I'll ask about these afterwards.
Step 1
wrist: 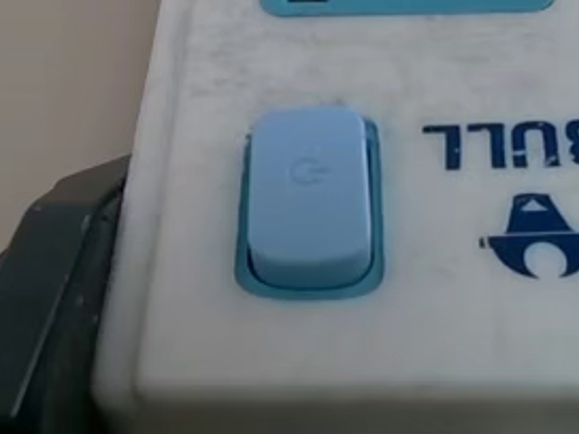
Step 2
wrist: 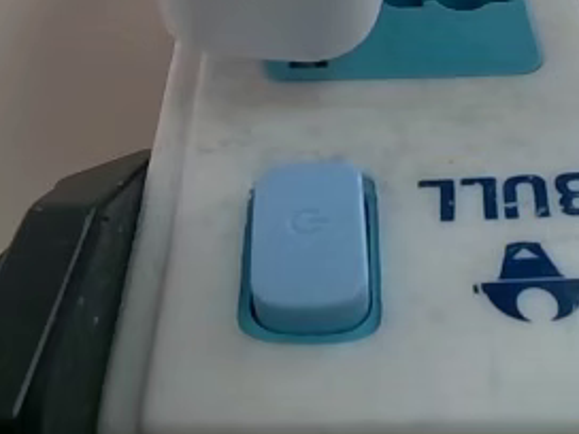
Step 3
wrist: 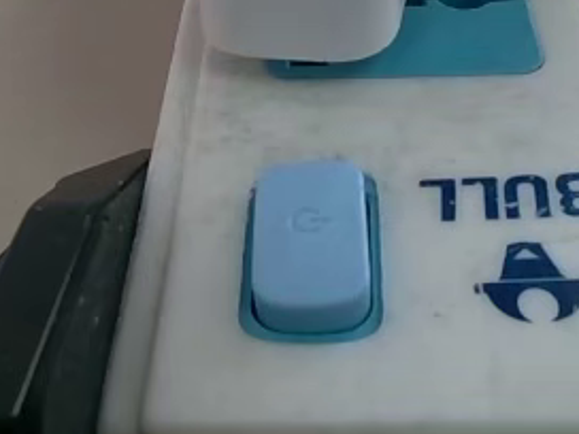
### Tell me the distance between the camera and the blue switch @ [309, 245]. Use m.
The camera is 0.079 meters from the blue switch @ [309, 245].

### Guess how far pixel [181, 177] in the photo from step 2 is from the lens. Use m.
Depth: 0.090 meters.

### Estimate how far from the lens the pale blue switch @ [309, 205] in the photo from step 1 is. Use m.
0.071 meters from the camera.

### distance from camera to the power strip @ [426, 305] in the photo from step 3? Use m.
I'd estimate 0.078 meters.

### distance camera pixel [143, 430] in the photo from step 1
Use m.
That's 0.070 meters.

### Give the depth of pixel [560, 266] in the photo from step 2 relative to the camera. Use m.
About 0.078 meters.

